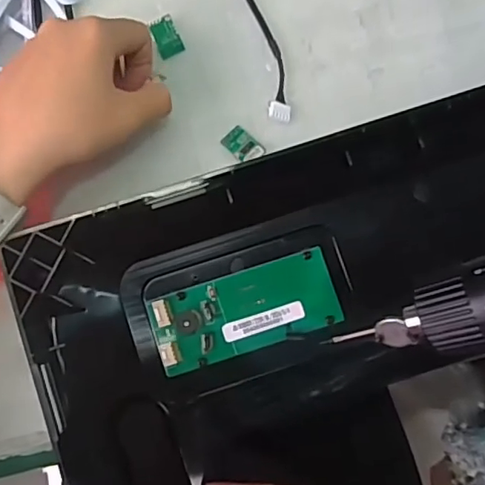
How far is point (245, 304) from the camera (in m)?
0.332
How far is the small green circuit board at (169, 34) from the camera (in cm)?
37.2
